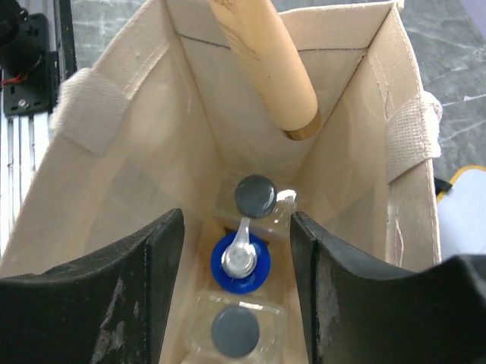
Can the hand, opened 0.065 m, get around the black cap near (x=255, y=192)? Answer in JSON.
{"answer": true}
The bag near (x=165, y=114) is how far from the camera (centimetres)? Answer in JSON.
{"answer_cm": 21.1}
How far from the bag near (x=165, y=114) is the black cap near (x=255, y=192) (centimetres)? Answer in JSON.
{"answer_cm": 9.1}
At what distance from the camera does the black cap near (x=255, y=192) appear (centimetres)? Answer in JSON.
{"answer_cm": 24.1}
